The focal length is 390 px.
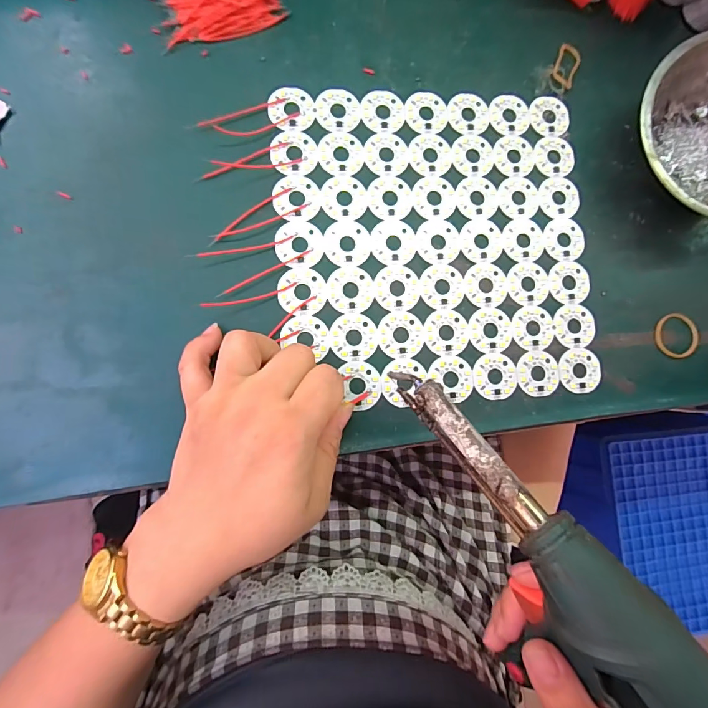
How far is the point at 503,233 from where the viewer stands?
0.883 ft

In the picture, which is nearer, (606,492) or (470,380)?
(470,380)

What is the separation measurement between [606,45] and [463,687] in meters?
0.481

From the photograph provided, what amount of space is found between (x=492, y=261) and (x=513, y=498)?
0.158m

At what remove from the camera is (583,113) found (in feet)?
0.941

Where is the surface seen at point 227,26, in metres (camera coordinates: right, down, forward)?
(-0.083, -0.215, 0.256)

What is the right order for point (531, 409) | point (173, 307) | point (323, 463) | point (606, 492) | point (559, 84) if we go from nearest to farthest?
point (323, 463) → point (173, 307) → point (531, 409) → point (559, 84) → point (606, 492)

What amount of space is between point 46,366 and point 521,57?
381 millimetres

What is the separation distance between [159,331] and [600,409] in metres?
0.290

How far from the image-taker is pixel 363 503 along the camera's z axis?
39.0cm

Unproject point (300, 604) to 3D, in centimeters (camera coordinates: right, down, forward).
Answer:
(-4.0, 18.6, 29.0)

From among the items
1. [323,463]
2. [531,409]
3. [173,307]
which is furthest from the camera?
[531,409]

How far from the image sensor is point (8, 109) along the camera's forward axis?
0.235 m

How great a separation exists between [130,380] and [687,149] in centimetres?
41.7

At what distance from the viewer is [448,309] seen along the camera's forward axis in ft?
0.847

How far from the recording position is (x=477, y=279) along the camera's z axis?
0.263 meters

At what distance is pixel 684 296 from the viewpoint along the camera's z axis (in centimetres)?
28.4

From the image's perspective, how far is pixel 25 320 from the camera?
0.223 metres

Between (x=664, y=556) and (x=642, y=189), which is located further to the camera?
(x=664, y=556)

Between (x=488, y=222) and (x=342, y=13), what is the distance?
0.577ft

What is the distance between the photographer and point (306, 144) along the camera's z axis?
25.7cm

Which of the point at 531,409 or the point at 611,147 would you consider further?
the point at 611,147

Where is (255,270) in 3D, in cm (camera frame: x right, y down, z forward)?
(-6.2, -5.2, 24.4)
